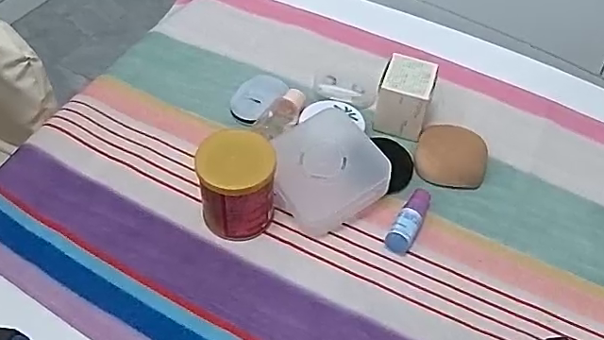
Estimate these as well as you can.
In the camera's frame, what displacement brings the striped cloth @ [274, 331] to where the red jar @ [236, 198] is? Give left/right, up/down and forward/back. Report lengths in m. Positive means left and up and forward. +0.025, +0.088, +0.012
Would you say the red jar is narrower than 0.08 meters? yep
